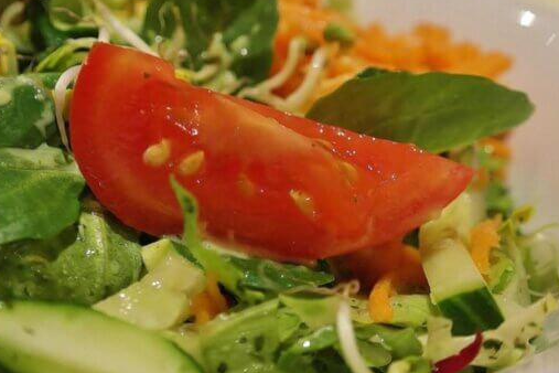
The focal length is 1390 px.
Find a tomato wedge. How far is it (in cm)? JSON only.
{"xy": [243, 166], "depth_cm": 22.3}
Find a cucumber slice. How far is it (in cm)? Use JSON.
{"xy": [99, 353], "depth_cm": 20.1}
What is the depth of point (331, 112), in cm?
25.9
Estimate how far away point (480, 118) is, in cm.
25.9
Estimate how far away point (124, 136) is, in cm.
22.5
